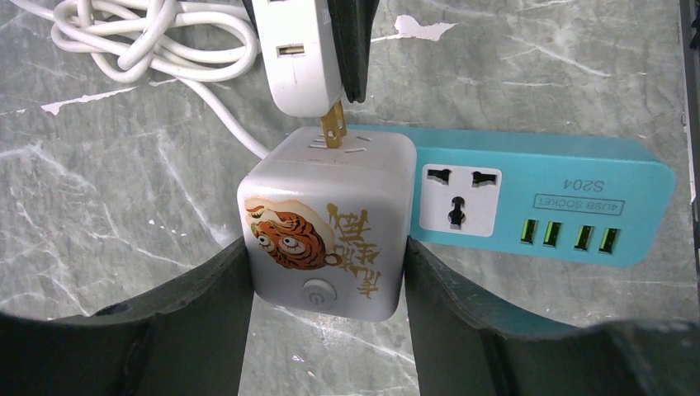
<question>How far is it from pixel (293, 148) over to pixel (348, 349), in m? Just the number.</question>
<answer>0.143</answer>
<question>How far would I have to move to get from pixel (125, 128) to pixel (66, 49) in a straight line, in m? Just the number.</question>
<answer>0.064</answer>
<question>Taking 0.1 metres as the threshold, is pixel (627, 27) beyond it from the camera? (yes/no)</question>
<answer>Yes</answer>
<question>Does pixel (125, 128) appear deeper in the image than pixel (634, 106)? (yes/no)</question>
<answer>Yes</answer>
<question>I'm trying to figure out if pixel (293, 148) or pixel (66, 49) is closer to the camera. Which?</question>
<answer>pixel (293, 148)</answer>
